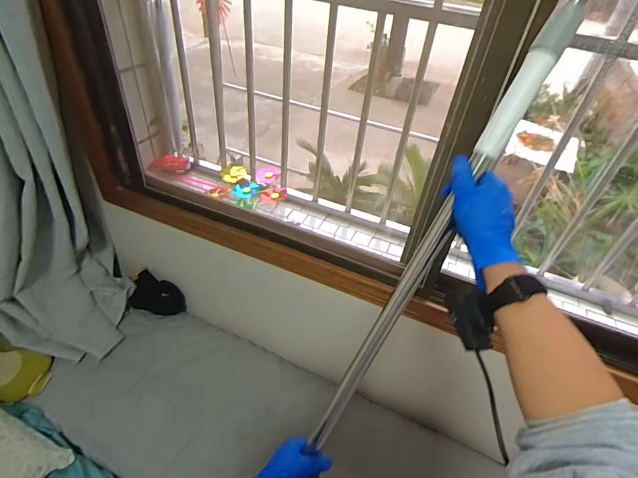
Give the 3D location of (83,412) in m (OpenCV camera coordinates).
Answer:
(-0.744, 0.550, 1.192)

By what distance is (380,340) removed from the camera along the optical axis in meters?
0.518

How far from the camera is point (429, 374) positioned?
1232 mm

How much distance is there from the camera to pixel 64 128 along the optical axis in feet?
3.491

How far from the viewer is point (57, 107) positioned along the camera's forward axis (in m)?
1.016

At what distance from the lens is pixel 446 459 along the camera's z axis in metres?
1.200

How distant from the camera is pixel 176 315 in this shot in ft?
5.014

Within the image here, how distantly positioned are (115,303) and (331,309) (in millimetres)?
908

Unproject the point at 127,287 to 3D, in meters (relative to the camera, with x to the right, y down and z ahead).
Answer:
(-0.740, 0.189, 1.457)

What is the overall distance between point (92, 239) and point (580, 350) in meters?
1.486

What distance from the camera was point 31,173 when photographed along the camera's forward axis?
1039mm

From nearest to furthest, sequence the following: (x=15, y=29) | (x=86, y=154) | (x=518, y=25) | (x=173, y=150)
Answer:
(x=518, y=25), (x=15, y=29), (x=86, y=154), (x=173, y=150)

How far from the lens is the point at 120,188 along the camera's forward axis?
4.169ft

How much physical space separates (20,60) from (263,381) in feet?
3.716

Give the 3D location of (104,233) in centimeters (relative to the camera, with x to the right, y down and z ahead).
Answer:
(-81.2, -2.1, 142.9)

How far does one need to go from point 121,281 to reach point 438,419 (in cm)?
129.2

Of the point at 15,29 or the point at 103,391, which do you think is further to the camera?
the point at 103,391

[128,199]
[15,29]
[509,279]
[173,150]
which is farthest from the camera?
[173,150]

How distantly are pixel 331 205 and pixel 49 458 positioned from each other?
109.7 centimetres

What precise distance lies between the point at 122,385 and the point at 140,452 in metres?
0.226

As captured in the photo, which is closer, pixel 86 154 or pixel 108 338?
pixel 86 154

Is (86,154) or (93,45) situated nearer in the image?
(93,45)

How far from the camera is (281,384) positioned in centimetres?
132.2
